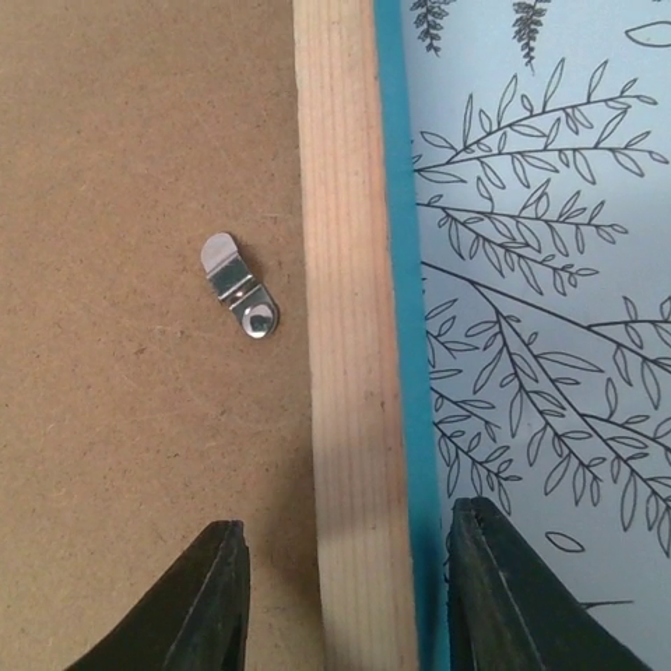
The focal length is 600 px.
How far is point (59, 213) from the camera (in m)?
0.14
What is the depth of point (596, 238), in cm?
9.8
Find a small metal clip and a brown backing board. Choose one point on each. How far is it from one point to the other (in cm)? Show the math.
Small metal clip: pixel (243, 294), depth ≈ 11.6 cm
Brown backing board: pixel (4, 401), depth ≈ 13.9 cm
Gap across the image ≈ 6.3 cm
Depth gap = 13.9 − 11.6 = 2.3 cm
Total distance = √(gap across the image² + depth gap²) = √(6.3² + 2.3²) = 6.7 cm
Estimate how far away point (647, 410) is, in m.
0.09
